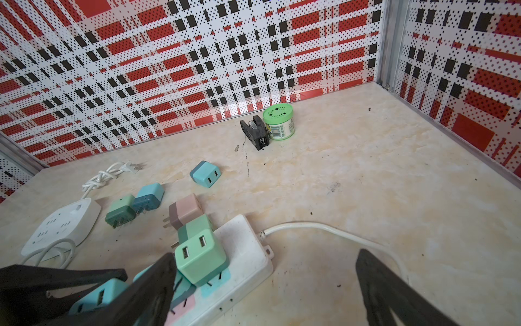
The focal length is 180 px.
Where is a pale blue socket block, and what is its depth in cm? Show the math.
Position in the image: (205, 173)
Edge pixels: (197, 165), (214, 182)
Size in the image = √((214 − 197)² + (182 − 165)²) = 24 px
True size ≈ 4.9 cm
Depth = focal length × true size ÷ size in the image = 180 × 4.9 ÷ 24 = 36.8 cm
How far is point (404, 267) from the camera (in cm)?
19.1
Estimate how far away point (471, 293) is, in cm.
16.5
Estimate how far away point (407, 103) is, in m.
0.47
